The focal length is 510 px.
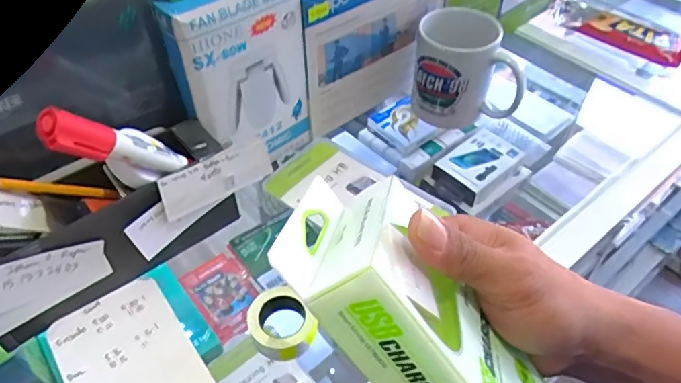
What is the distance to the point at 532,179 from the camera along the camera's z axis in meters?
0.828

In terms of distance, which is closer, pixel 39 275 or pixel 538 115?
pixel 39 275

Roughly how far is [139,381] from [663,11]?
4.115 ft

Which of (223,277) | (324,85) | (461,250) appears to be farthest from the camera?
(223,277)

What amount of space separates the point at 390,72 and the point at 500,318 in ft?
1.137

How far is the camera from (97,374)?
369 mm

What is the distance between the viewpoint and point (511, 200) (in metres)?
0.807

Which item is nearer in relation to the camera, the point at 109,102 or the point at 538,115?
the point at 109,102

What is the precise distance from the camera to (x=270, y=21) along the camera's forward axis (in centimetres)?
40.5

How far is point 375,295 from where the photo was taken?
0.185 meters

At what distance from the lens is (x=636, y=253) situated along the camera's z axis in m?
1.344

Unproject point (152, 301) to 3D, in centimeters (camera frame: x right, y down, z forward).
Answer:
(-15.1, 8.8, 41.0)

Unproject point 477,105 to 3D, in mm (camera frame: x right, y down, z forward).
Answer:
(140, -88, 522)

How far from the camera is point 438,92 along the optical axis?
1.690 feet

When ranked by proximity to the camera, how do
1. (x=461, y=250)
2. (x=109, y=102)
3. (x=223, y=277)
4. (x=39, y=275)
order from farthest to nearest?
(x=223, y=277), (x=109, y=102), (x=39, y=275), (x=461, y=250)

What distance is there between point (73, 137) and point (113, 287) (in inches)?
5.81

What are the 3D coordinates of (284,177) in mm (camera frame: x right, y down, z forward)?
(-54, -14, 492)

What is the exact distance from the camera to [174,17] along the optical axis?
353 mm

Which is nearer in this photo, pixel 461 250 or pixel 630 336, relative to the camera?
pixel 461 250

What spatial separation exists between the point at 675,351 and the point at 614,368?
3.6 cm

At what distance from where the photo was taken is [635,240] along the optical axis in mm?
1334

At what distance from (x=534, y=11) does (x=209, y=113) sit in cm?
46.8

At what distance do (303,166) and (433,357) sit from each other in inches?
13.08
